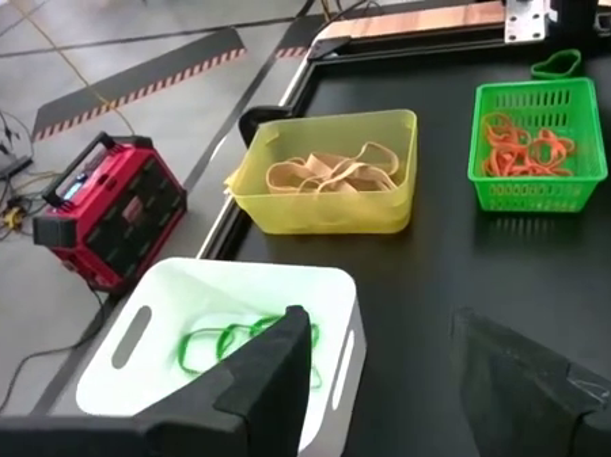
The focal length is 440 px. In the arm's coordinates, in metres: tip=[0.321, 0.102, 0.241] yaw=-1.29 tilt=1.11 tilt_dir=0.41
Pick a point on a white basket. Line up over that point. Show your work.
White basket: pixel (177, 366)
Going straight down, the gripper lands: below the image
Error right in the image: about -0.225 m
Error up in the image: about 0.133 m
Image right, in the arm's axes = (cos(yaw), sin(yaw)) = (cos(-1.29), sin(-1.29)) = (0.277, -0.961)
Image up, in the arm's axes = (-sin(yaw), cos(yaw)) = (0.961, 0.277)
Move = error right * image right + error up * image up = -0.225 * (0.277, -0.961) + 0.133 * (0.961, 0.277) = (0.065, 0.253) m
New position = tip + move = (0.321, 0.102) + (0.065, 0.253) = (0.386, 0.355) m
Distance to move = sqrt(0.065^2 + 0.253^2) = 0.261 m
Lined up to begin with (within 0.02 m)? 0.261 >= 0.02, so no
